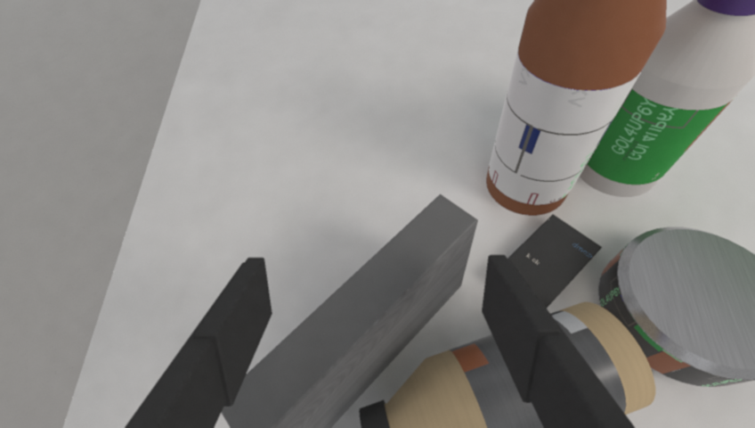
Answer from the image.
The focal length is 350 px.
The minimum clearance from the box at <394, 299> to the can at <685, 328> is 0.084 meters.
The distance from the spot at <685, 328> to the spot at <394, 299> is 0.154 meters.
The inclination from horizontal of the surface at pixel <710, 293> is 0 deg.
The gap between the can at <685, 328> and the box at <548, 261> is 0.009 meters.
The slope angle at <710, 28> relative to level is 58 deg.
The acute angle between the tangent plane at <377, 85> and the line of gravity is 90 deg.
